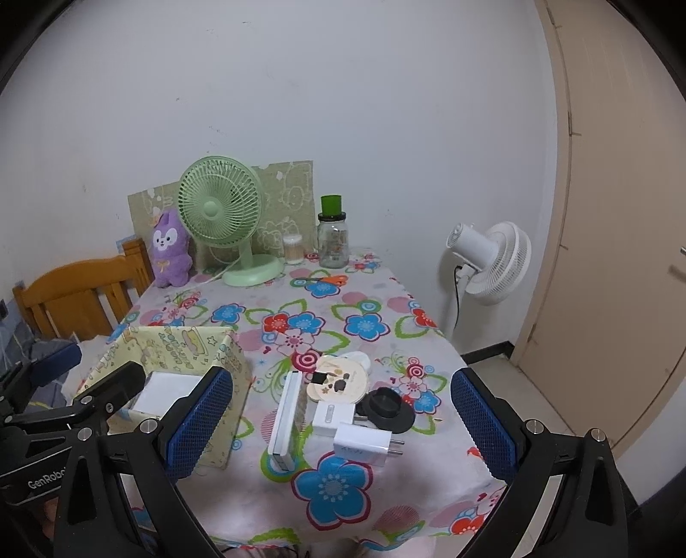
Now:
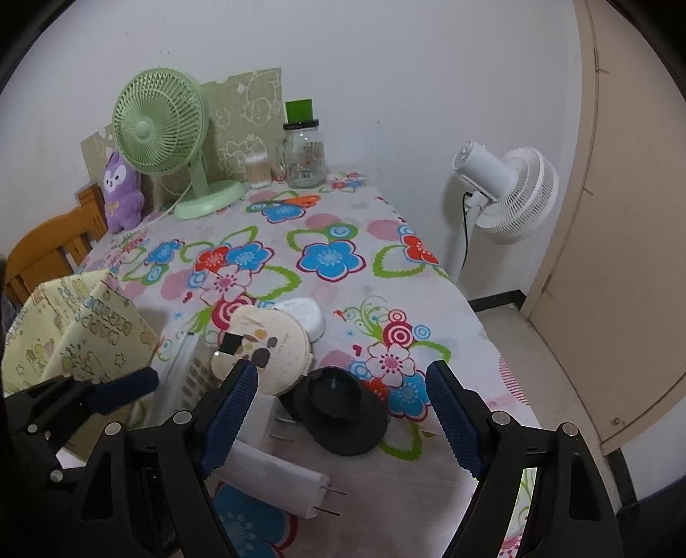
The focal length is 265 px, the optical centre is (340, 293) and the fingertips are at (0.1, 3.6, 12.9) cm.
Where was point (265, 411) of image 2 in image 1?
[351, 410]
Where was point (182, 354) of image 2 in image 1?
[293, 384]
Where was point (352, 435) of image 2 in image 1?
[397, 422]
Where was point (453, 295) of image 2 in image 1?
[449, 348]
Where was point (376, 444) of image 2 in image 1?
[410, 427]
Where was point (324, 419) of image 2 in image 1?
[380, 415]
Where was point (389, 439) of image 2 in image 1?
[417, 425]
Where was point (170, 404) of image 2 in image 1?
[293, 412]
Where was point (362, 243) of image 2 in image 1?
[385, 315]
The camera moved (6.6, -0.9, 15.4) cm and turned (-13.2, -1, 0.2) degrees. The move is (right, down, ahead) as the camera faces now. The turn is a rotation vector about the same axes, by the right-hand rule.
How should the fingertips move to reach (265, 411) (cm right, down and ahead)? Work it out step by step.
Same point in image 1: (351, 410)
Lens distortion: too large to triangulate
Depth ≈ 15.4 cm
Right of the camera ≈ -4.8 cm
Down from the camera ≈ 7.6 cm
From the fingertips = (right, down, depth) - fingertips = (-4.8, 7.6, 15.4) - (0.1, 3.6, 12.9) = (-4.9, 4.0, 2.5) cm
Between the fingers? no
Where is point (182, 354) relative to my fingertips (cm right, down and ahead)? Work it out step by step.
Same point in image 1: (293, 384)
Lens distortion: too large to triangulate
Depth ≈ 16.9 cm
Right of the camera ≈ -11.9 cm
Down from the camera ≈ 4.5 cm
From the fingertips = (right, down, depth) - fingertips = (-11.9, 4.5, 16.9) - (0.1, 3.6, 12.9) = (-12.0, 0.9, 4.0) cm
Between the fingers? no
